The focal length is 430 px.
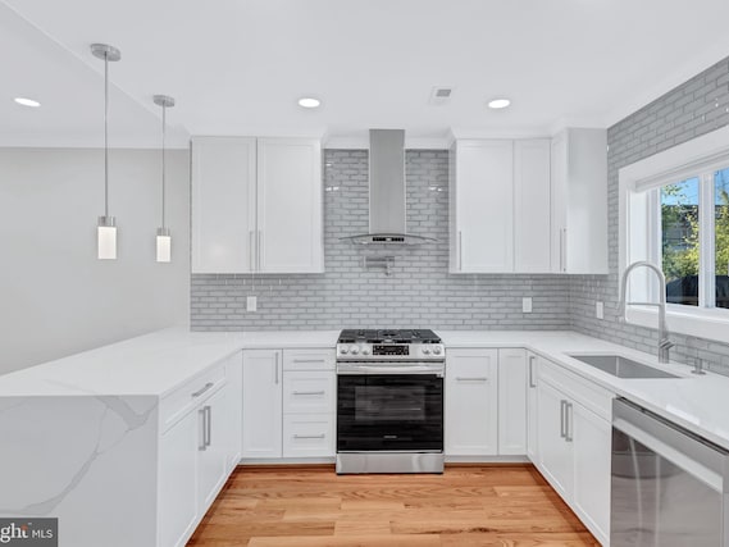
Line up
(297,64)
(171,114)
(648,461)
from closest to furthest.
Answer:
(648,461) < (297,64) < (171,114)

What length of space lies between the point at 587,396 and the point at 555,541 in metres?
0.81

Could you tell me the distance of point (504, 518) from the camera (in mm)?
2539

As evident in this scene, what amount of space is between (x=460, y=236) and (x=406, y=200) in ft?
2.05

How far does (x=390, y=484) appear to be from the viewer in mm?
2955

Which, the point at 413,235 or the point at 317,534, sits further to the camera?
the point at 413,235

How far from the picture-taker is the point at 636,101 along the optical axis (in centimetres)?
272

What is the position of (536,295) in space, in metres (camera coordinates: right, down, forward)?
(1.51, 0.19, 3.78)

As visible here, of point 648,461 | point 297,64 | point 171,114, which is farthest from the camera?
point 171,114

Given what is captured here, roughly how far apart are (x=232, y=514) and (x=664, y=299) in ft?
9.08

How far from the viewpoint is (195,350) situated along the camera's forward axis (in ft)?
9.38

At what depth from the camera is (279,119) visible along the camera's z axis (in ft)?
10.6

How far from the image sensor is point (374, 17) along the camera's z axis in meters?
1.92

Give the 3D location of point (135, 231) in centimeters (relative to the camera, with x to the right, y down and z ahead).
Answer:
(-198, -37, 384)

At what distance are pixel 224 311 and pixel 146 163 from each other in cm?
145

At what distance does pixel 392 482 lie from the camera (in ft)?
9.80

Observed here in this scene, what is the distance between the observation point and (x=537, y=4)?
1794mm

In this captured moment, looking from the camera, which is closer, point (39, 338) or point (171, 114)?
point (171, 114)

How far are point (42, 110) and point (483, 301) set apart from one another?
3.66 meters

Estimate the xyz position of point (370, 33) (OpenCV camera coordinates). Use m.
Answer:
(0.03, -1.13, 2.05)

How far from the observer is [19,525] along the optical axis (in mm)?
1778

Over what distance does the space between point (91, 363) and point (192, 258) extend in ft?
4.00

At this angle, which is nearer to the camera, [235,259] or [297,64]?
[297,64]
